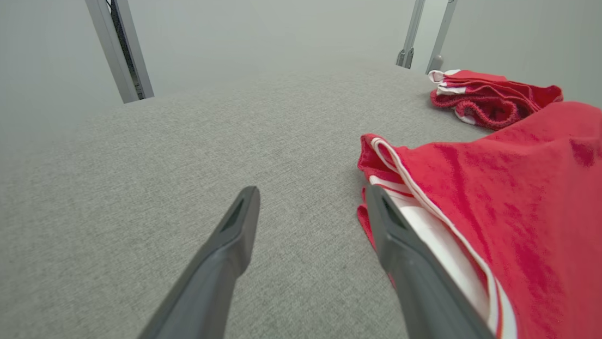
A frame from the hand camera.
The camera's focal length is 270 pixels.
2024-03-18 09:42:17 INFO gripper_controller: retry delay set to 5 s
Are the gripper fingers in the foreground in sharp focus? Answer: No, the gripper fingers appear somewhat blurred.
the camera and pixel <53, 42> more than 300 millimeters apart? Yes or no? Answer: yes
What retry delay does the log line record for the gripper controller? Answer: The log line records a retry delay of 5 s.
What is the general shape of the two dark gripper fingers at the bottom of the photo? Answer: The gripper fingers are elongated and taper towards their tips.
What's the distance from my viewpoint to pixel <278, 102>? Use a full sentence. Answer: Measured from the camera, pixel <278, 102> is 323 millimeters away.
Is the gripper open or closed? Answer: The gripper is open, with a clear gap between its two fingers.
